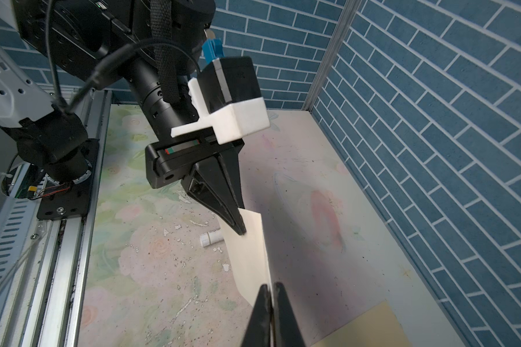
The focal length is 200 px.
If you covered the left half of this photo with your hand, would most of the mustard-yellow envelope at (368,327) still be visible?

yes

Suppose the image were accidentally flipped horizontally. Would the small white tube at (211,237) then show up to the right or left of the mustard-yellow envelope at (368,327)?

right

